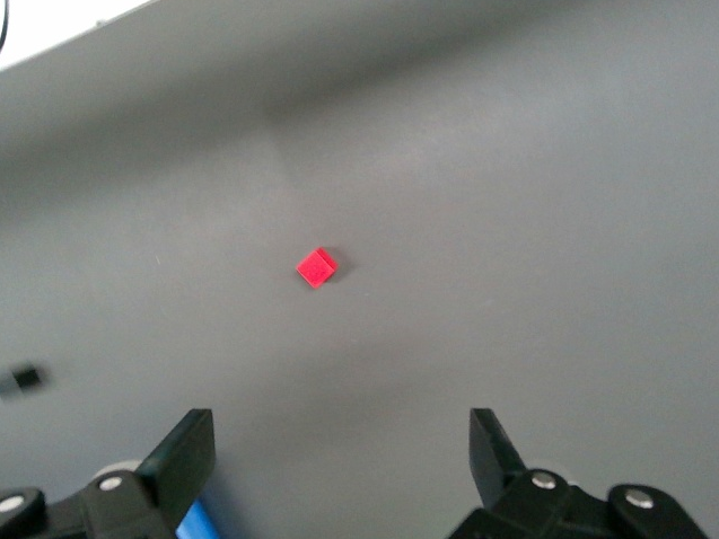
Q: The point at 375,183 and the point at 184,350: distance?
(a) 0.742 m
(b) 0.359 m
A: b
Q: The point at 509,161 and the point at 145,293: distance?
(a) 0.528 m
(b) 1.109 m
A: a
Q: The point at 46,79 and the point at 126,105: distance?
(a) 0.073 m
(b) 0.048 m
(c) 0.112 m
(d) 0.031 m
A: c
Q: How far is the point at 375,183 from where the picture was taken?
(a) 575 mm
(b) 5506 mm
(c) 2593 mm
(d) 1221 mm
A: a
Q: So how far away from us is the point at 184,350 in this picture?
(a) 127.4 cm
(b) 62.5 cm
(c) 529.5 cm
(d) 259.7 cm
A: b
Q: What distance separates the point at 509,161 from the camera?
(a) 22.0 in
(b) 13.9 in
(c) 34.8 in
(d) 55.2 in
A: a
